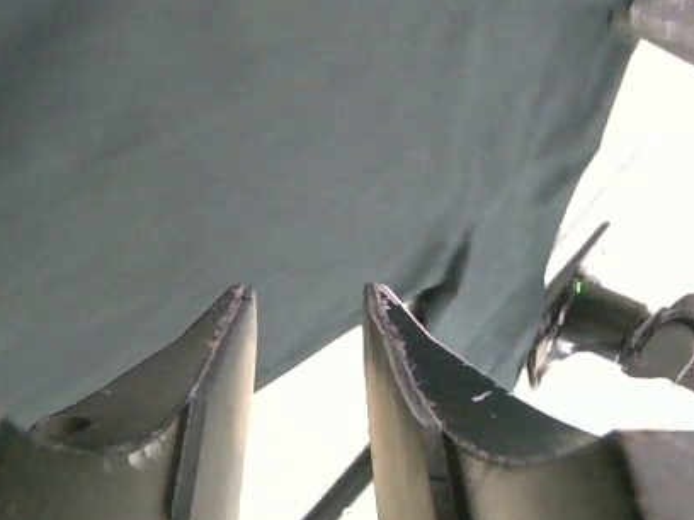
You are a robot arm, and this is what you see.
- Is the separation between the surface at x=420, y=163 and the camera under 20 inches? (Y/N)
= Y.
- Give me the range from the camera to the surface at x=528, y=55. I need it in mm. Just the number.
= 364
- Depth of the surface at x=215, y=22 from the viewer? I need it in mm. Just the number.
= 191
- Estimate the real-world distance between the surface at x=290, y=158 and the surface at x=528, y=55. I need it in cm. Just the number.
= 18.7
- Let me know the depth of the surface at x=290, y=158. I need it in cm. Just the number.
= 24.2
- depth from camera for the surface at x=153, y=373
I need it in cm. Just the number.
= 9.4
